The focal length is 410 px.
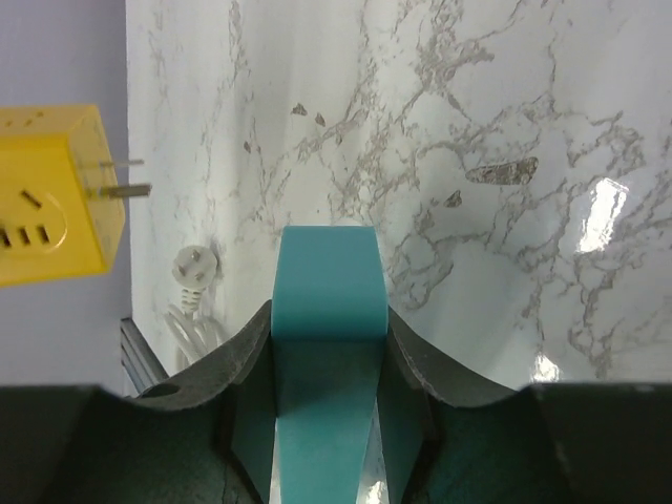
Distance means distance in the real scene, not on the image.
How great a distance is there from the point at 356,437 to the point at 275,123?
0.18m

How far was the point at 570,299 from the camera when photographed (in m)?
0.13

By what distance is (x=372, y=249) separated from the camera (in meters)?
0.13

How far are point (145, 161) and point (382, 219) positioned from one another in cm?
35.5

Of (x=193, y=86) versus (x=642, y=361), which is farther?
(x=193, y=86)

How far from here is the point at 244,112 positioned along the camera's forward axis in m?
0.28

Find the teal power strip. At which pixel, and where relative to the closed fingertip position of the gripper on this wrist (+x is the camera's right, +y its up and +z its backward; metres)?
[326, 284], offset (0.000, 0.012, 0.034)

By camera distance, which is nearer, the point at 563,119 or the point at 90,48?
the point at 563,119

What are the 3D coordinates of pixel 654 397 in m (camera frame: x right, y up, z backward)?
(0.026, -0.012, -0.033)

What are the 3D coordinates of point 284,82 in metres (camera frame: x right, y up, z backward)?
(-0.029, 0.099, -0.237)

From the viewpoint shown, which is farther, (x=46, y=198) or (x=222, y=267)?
(x=222, y=267)

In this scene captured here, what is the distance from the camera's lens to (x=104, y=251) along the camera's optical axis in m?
0.17

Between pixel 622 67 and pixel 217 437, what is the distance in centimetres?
13.8

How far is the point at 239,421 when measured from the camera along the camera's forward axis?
0.250ft

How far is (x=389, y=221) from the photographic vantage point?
0.19 m

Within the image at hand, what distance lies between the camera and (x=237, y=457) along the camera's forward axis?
7.4 centimetres

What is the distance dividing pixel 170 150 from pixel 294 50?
208 mm

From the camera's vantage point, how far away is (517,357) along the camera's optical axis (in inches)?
5.79
